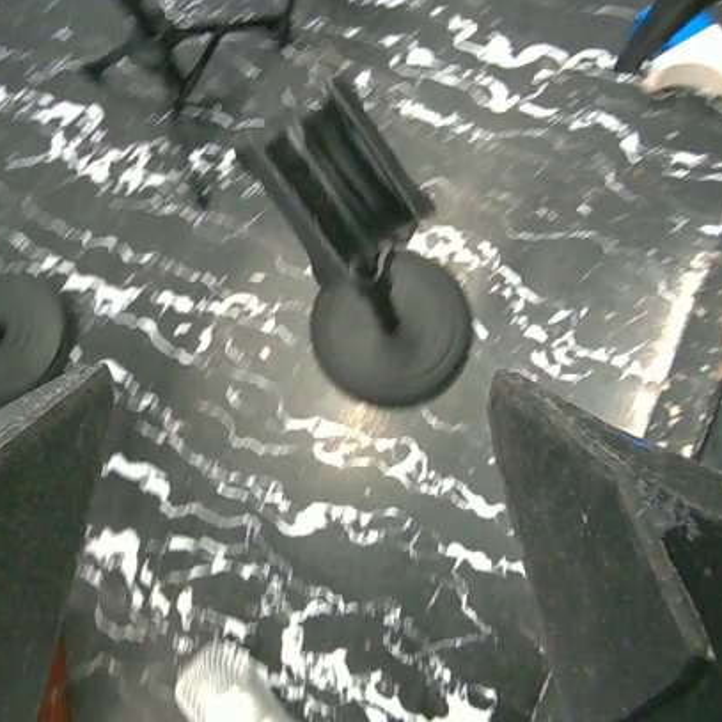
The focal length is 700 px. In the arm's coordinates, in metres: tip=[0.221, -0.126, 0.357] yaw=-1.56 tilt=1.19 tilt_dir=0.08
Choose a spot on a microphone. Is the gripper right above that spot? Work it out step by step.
Microphone: at (220, 687)
Spot straight below the gripper: (388, 483)
Offset right in the picture ≈ -0.099 m
Offset up in the picture ≈ -0.121 m
Picture right, in the arm's axes = (cos(yaw), sin(yaw)) = (cos(-1.56), sin(-1.56)) = (0.011, -1.000)
Picture up, in the arm's axes = (-sin(yaw), cos(yaw)) = (1.000, 0.011)
Move = offset right × picture right + offset up × picture up = -0.099 × (0.011, -1.000) + (-0.121) × (1.000, 0.011) = (-0.122, 0.098) m
Goal = tip + move = (0.221, -0.126) + (-0.122, 0.098) = (0.099, -0.028) m
Length of the move = √((-0.122)² + 0.098²) = 0.156 m
Lined up (within 0.02 m)? 0.156 ≥ 0.02, so no
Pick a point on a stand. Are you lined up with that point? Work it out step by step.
Stand: at (389, 321)
Spot straight below the gripper: (388, 483)
Offset right in the picture ≈ 0.006 m
Offset up in the picture ≈ 0.104 m
Picture right, in the arm's axes = (cos(yaw), sin(yaw)) = (cos(-1.56), sin(-1.56)) = (0.011, -1.000)
Picture up, in the arm's axes = (-sin(yaw), cos(yaw)) = (1.000, 0.011)
Move = offset right × picture right + offset up × picture up = 0.006 × (0.011, -1.000) + 0.104 × (1.000, 0.011) = (0.104, -0.005) m
Goal = tip + move = (0.221, -0.126) + (0.104, -0.005) = (0.325, -0.131) m
Length of the move = √(0.104² + (-0.005)²) = 0.104 m
Lined up (within 0.02 m)? 0.104 ≥ 0.02, so no
